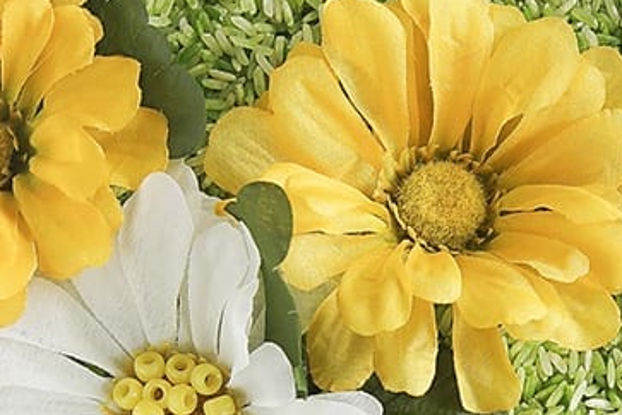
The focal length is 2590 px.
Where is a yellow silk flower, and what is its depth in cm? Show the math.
Pixel: (451, 184)
Opposite edges: (285, 64), (617, 311)
Size in the image = √((617 − 285)² + (311 − 64)²) = 414 px
Physical size ≈ 8.5 cm
Depth = focal length × physical size ÷ size in the image = 2590 × 8.5 ÷ 414 = 53.2 cm
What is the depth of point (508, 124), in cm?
54.0
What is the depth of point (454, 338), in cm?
53.7
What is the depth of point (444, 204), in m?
0.540
